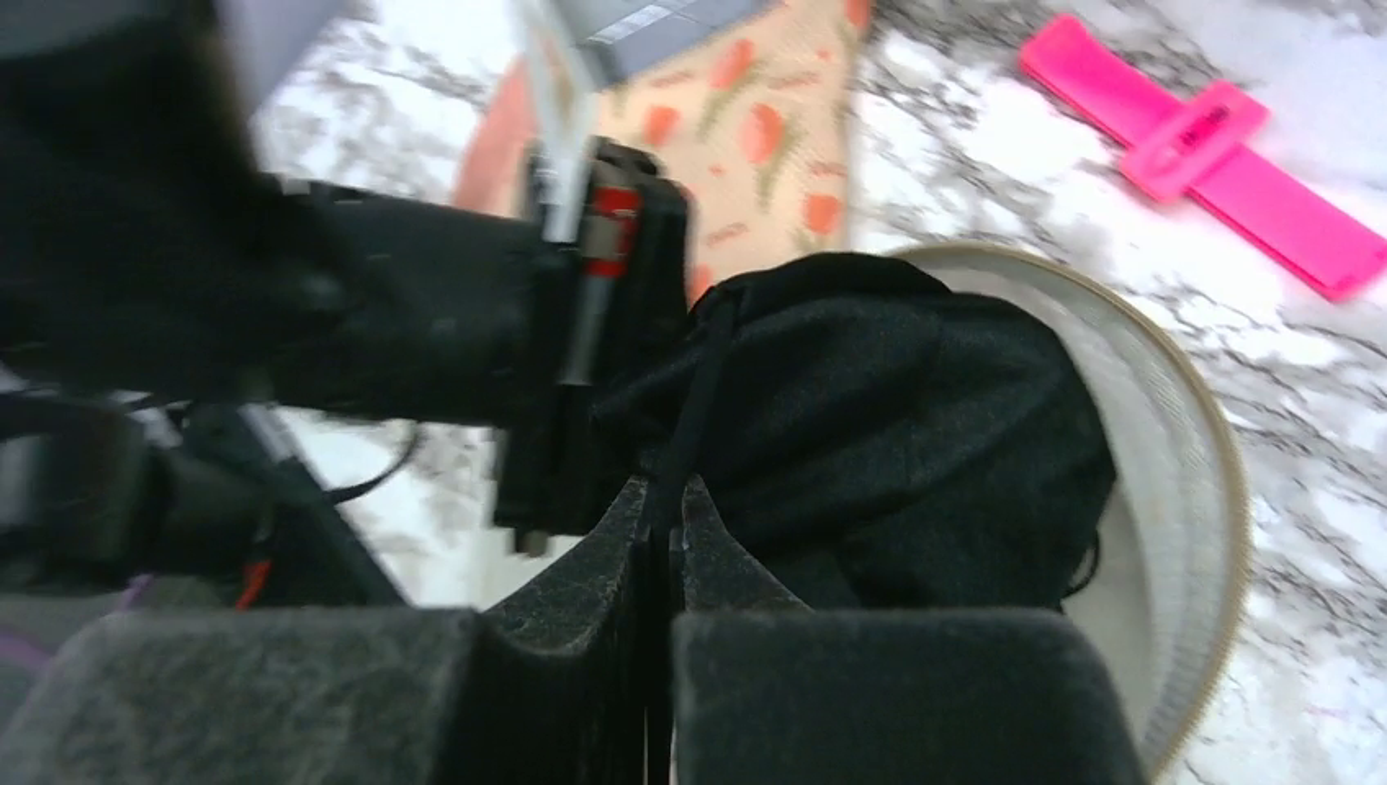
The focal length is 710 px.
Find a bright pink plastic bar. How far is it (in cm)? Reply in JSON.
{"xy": [1186, 156], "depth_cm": 27.4}
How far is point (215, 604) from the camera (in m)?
0.398
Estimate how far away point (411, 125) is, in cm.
44.5
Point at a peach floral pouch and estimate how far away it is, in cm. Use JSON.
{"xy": [735, 110], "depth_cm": 33.4}
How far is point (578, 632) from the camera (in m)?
0.069
